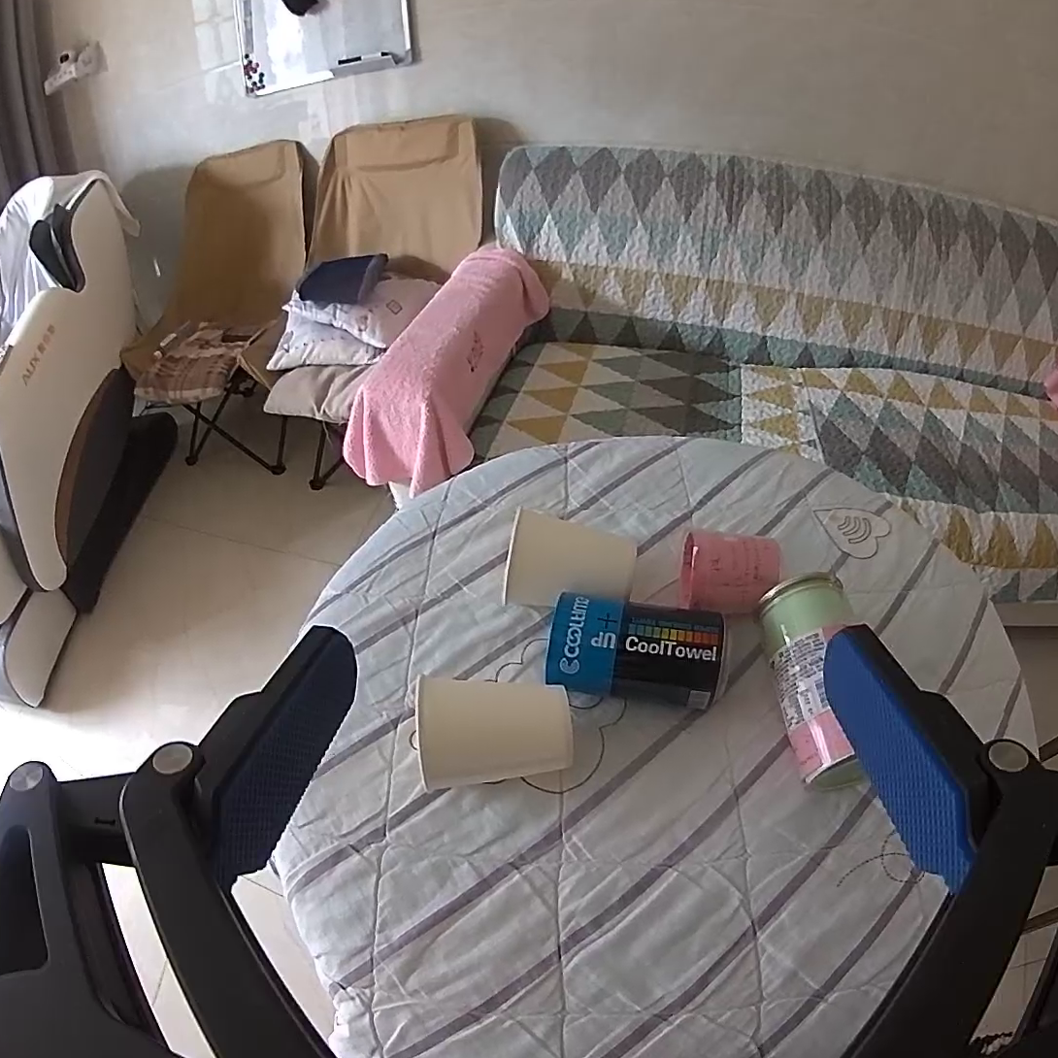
The pink cup would vanish from the frame earliest under a pan in which direction, left or right?

left

If this image were projected onto a see-through screen, is the pink cup on the left or right for viewers behind the screen?

left

